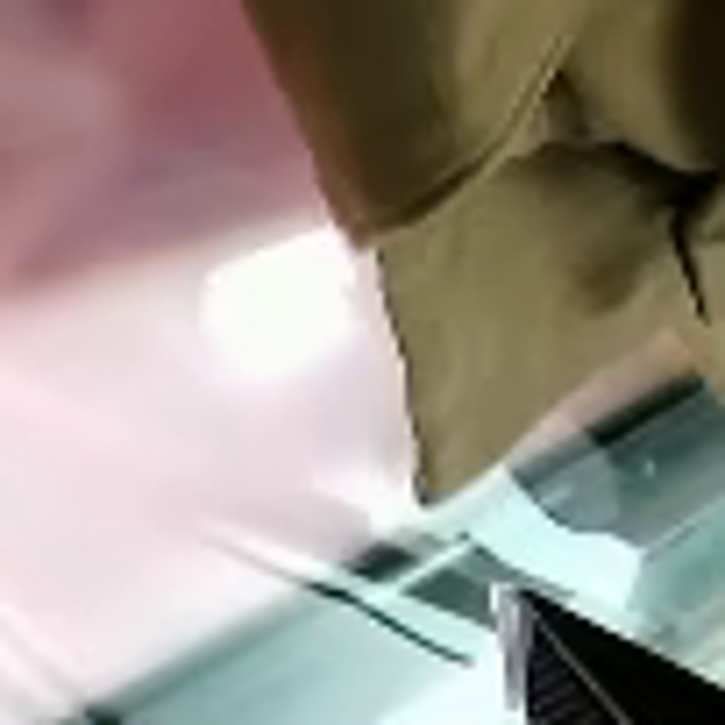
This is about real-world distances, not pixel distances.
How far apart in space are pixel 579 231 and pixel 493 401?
0.037 m

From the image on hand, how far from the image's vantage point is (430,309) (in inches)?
12.31

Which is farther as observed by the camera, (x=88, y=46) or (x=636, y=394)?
(x=636, y=394)

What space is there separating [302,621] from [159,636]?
0.048 meters

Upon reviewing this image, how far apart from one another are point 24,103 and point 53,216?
0.066 ft

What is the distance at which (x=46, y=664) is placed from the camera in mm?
289

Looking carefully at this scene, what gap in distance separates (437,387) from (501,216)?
0.113 ft

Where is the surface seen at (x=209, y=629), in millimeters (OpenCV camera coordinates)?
(-29, 51, 326)

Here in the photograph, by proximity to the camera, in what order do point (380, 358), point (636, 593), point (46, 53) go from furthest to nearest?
point (636, 593) → point (380, 358) → point (46, 53)

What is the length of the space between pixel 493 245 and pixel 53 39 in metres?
0.122

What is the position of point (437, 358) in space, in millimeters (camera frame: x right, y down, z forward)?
(14, -1, 321)

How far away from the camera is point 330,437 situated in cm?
32.4

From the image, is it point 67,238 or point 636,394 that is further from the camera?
point 636,394

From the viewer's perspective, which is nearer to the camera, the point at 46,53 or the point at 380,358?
the point at 46,53

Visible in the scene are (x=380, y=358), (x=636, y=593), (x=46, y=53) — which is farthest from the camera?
(x=636, y=593)

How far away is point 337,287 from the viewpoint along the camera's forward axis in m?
0.300

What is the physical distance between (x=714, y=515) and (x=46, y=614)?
11.20 inches

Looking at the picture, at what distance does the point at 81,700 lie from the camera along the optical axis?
0.996 ft

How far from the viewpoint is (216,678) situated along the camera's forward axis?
337 mm

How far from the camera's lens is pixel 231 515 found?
310mm

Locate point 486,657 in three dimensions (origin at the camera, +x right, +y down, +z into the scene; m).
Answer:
(0.031, 0.075, 0.439)

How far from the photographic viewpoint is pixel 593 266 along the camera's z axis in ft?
1.121

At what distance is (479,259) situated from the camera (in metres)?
0.317
